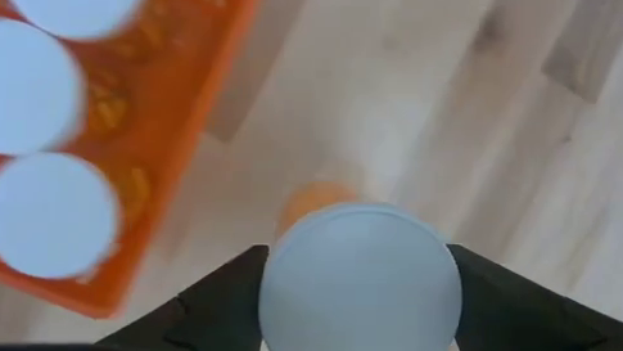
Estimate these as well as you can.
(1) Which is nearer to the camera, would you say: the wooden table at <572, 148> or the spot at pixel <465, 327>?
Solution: The spot at pixel <465, 327> is nearer the lens.
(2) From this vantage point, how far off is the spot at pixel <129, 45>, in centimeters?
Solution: It's about 20.6 cm away.
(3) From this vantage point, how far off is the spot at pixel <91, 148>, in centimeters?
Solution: Close to 20.8 cm.
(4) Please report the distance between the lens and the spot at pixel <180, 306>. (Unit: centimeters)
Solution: Roughly 6.9 cm.
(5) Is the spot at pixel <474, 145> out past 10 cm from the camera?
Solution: yes
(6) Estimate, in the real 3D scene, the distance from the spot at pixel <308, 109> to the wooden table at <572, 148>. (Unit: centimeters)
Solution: Roughly 15.4 cm in a straight line.
